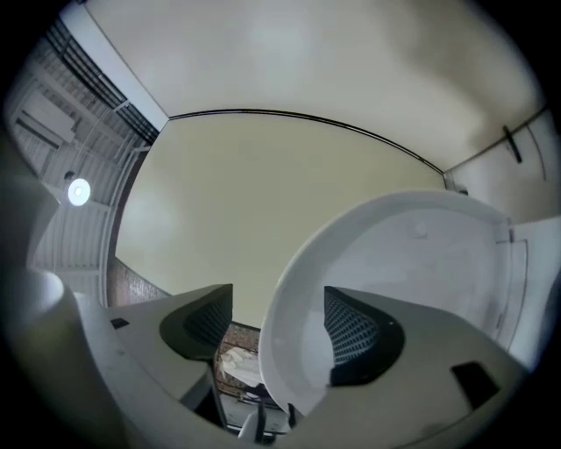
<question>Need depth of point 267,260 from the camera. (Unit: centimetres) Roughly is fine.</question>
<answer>Approx. 37 cm</answer>
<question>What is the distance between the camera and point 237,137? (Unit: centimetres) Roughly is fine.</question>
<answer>Approx. 45 cm</answer>
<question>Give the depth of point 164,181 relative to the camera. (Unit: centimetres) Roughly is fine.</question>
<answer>Approx. 43 cm</answer>
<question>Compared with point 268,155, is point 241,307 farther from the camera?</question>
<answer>No</answer>
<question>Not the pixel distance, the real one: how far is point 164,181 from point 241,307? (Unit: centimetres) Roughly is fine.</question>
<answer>Approx. 56 cm</answer>
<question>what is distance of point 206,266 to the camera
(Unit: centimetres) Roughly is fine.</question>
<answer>Approx. 37 cm</answer>
